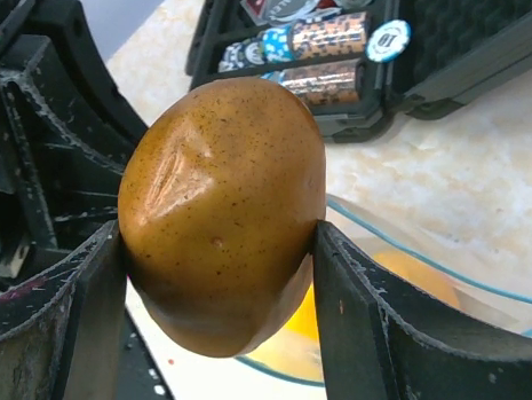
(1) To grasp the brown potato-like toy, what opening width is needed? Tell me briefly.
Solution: 2.2 in, roughly.
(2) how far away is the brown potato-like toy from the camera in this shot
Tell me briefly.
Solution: Maybe 4.7 in.
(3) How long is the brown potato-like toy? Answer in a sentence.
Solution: It's 3.3 in long.
